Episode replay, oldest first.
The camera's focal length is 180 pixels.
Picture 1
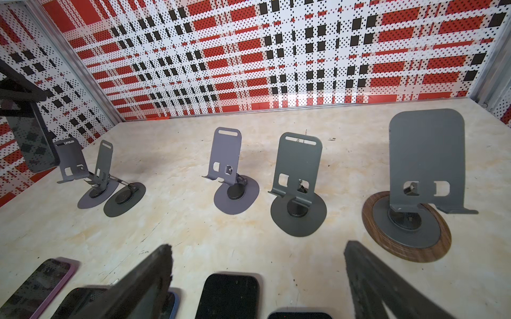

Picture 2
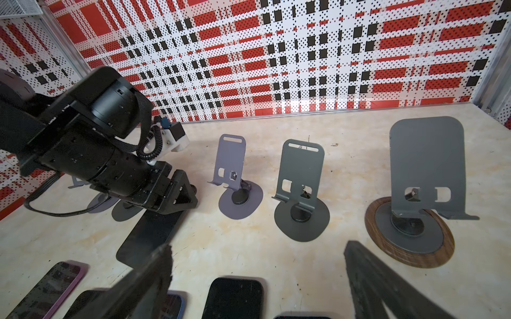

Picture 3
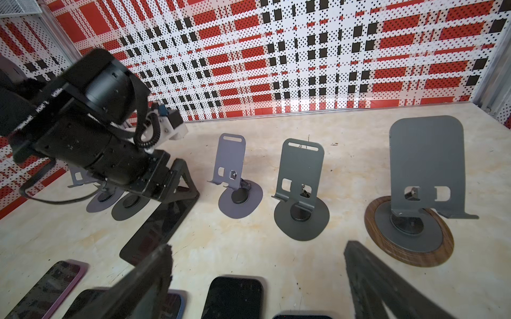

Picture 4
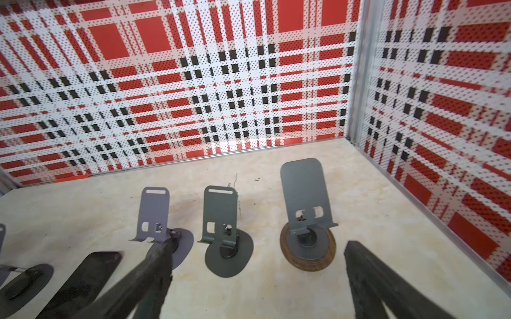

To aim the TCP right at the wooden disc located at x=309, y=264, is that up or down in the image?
down
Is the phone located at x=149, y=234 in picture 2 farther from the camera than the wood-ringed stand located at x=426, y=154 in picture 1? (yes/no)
yes
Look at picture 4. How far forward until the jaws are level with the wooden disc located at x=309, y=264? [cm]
approximately 11.4 cm
